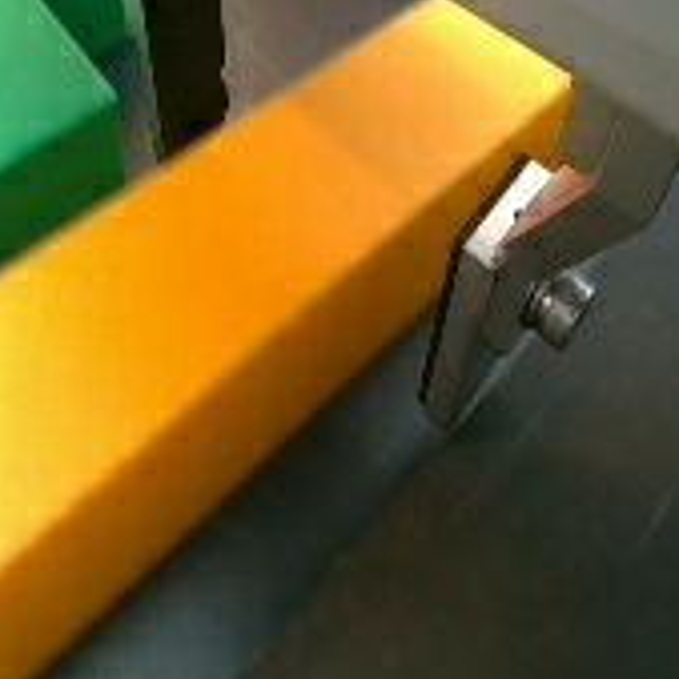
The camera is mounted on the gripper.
Seen from the camera, the spot at [222, 58] lies at a depth of 15.5 cm.
As far as I can tell, the spot at [263, 512] is 13.4 cm from the camera.
In the comparison between the spot at [443, 102] and the spot at [371, 628], the closer to the camera is the spot at [371, 628].
The depth of the spot at [299, 275] is 11.6 cm.
